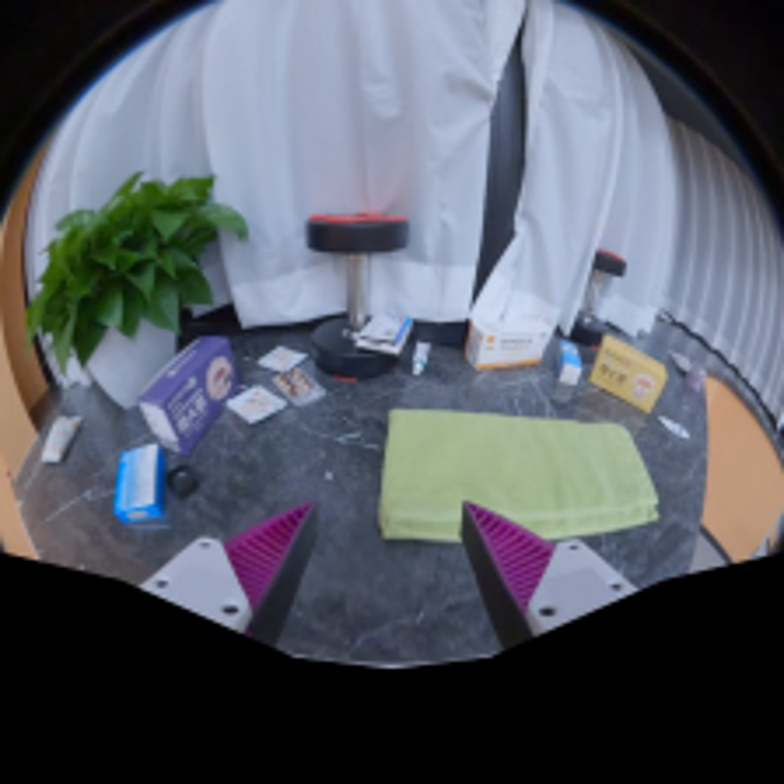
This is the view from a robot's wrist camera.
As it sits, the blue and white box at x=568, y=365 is 0.044 metres tall.
